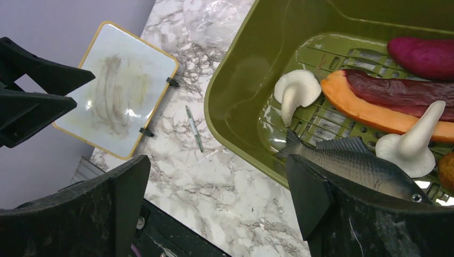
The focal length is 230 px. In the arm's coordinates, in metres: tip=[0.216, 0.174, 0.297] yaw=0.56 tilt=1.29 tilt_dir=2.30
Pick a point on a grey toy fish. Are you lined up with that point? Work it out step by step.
Grey toy fish: at (342, 155)
Spot straight below the gripper: (279, 181)
Offset right in the image ~ 0.057 m
Offset up in the image ~ 0.043 m
Image right, in the arm's axes = (cos(yaw), sin(yaw)) = (cos(0.56), sin(0.56)) = (0.847, 0.531)
Image up, in the arm's axes = (-sin(yaw), cos(yaw)) = (-0.531, 0.847)
Move = offset right * image right + offset up * image up = 0.057 * (0.847, 0.531) + 0.043 * (-0.531, 0.847) = (0.025, 0.067) m
Goal = tip + move = (0.216, 0.174) + (0.025, 0.067) = (0.241, 0.241) m
Length of the move = sqrt(0.025**2 + 0.067**2) = 0.072 m
Lined up (within 0.02 m)? 0.072 >= 0.02, so no
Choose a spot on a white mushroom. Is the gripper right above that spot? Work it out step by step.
White mushroom: at (297, 88)
Spot straight below the gripper: (279, 181)
Offset right in the image ~ 0.009 m
Offset up in the image ~ 0.163 m
Image right, in the arm's axes = (cos(yaw), sin(yaw)) = (cos(0.56), sin(0.56)) = (0.847, 0.531)
Image up, in the arm's axes = (-sin(yaw), cos(yaw)) = (-0.531, 0.847)
Move = offset right * image right + offset up * image up = 0.009 * (0.847, 0.531) + 0.163 * (-0.531, 0.847) = (-0.079, 0.143) m
Goal = tip + move = (0.216, 0.174) + (-0.079, 0.143) = (0.137, 0.317) m
Length of the move = sqrt((-0.079)**2 + 0.143**2) = 0.163 m
Lined up (within 0.02 m)? 0.163 >= 0.02, so no
